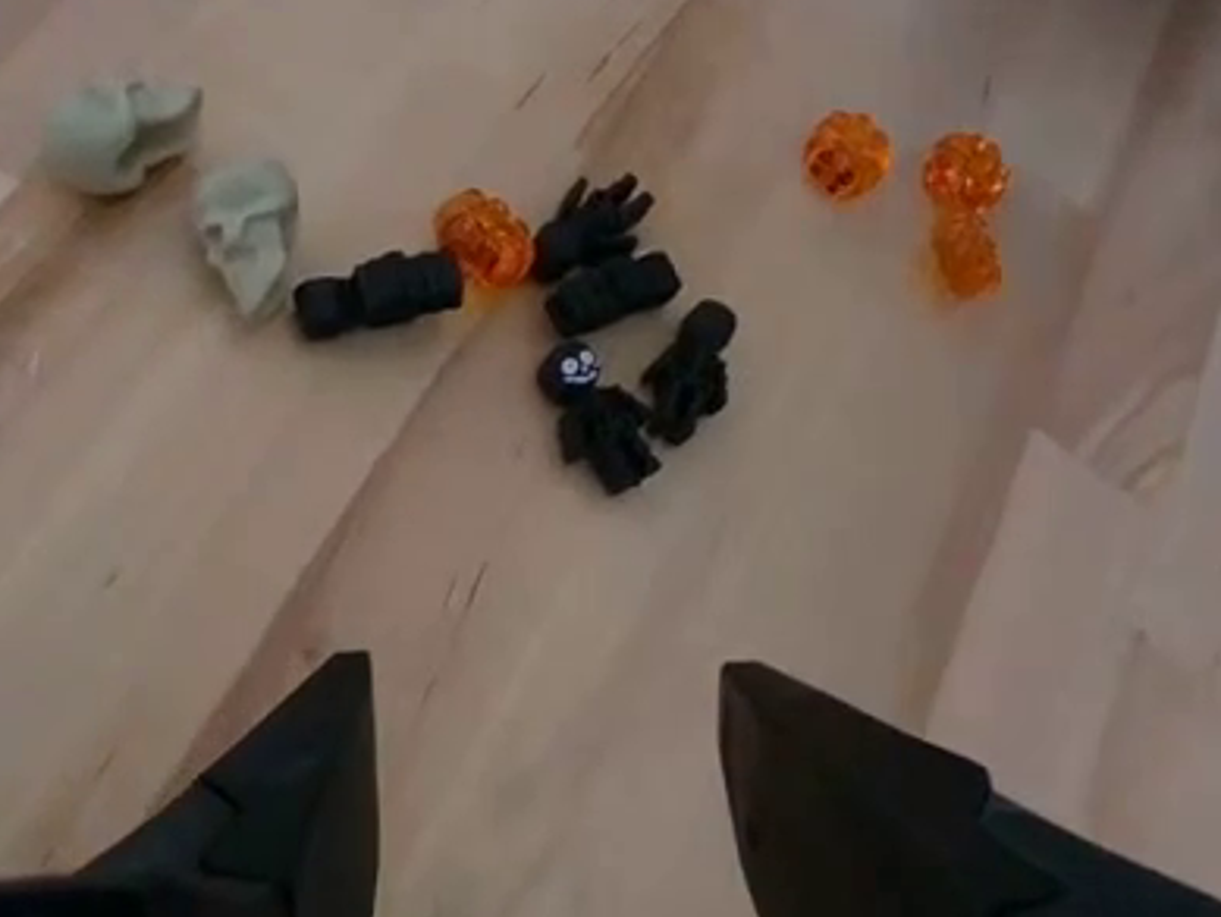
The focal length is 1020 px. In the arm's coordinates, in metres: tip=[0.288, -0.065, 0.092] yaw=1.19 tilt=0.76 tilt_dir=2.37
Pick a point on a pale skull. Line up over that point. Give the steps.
Pale skull: pixel (243, 199)
Where the gripper would land: (391, 795)
Offset right in the picture ≈ -0.039 m
Offset up in the picture ≈ 0.114 m
Picture right, in the arm's axes = (cos(yaw), sin(yaw)) = (cos(1.19), sin(1.19)) = (0.372, 0.928)
Picture up, in the arm's axes = (-sin(yaw), cos(yaw)) = (-0.928, 0.372)
Move = offset right · picture right + offset up · picture up = -0.039 · (0.372, 0.928) + 0.114 · (-0.928, 0.372) = (-0.120, 0.006) m
New position = tip + move = (0.288, -0.065) + (-0.120, 0.006) = (0.168, -0.059) m
Distance to move = √((-0.120)² + 0.006²) = 0.120 m
Lined up before moving (within 0.02 m)? 0.120 ≥ 0.02, so no
